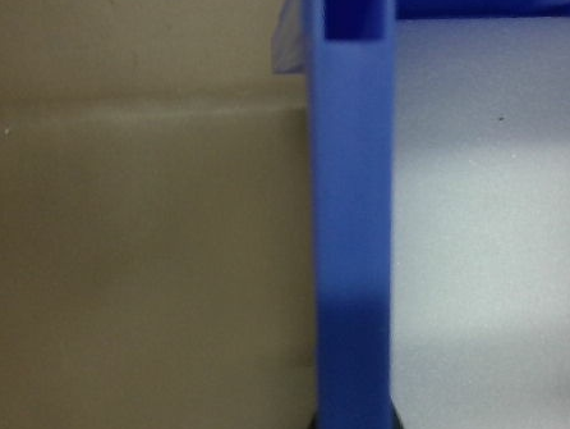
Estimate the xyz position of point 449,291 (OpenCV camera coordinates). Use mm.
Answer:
(62, 29, 220)

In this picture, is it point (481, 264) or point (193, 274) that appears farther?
point (193, 274)

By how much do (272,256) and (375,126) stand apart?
210 millimetres

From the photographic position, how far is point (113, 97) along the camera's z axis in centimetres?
27.2

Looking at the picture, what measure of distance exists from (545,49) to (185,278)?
0.605 ft

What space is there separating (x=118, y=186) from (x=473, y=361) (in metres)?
0.17

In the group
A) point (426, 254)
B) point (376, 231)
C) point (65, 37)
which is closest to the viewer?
point (376, 231)

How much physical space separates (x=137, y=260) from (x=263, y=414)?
0.10 meters

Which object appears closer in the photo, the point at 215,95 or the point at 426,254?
the point at 426,254

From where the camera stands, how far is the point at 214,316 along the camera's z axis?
29.0 cm

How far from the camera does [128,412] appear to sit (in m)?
0.30

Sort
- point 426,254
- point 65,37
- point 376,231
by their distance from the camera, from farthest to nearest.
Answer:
point 65,37 → point 426,254 → point 376,231

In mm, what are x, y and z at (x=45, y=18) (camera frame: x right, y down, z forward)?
(-107, -87, 267)

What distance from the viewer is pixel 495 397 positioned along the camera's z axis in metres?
0.23

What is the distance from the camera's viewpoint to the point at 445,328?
22.2 centimetres

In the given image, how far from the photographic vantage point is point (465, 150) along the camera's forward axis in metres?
0.21

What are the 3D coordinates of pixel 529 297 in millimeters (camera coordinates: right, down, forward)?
(93, 31, 220)

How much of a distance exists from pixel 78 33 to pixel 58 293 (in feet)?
0.40

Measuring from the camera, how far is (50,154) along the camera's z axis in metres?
0.28

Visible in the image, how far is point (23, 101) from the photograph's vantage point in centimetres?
27.3

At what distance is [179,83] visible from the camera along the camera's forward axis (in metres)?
0.27

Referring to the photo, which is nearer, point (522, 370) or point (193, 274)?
point (522, 370)

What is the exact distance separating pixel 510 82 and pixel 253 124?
117 millimetres
